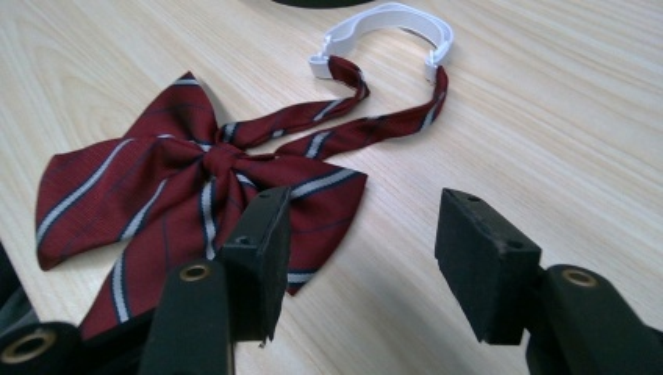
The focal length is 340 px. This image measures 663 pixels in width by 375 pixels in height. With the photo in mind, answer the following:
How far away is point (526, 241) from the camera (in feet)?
0.231

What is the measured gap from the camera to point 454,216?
89mm

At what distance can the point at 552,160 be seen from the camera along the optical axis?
15.1cm

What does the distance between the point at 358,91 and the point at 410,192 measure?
0.194 ft

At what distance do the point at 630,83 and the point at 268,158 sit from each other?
0.179m

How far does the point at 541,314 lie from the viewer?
6.5 cm

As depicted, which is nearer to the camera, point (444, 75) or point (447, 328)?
point (447, 328)

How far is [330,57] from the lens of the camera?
0.589 feet

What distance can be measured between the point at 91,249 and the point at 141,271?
3.1 cm

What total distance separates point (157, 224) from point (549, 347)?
14.5 cm

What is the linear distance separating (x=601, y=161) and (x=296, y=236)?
137 mm

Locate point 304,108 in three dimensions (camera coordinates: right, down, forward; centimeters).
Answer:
(-1.4, -4.0, 17.4)

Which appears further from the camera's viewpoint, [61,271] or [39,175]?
[39,175]

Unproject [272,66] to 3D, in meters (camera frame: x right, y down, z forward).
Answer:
(-0.034, -0.070, 0.196)

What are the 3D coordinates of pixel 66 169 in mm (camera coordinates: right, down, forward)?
(-131, -9, 167)

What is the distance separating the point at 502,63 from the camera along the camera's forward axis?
0.178 m

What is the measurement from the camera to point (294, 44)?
20.3 centimetres

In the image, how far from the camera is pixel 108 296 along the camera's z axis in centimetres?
13.0

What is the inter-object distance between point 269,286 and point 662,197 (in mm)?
163

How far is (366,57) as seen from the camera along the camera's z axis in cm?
19.1

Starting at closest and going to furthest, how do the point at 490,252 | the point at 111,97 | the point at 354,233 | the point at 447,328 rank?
the point at 490,252, the point at 447,328, the point at 354,233, the point at 111,97

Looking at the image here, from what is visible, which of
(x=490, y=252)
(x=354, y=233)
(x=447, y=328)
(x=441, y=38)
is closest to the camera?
(x=490, y=252)

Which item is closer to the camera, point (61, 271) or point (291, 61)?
point (61, 271)
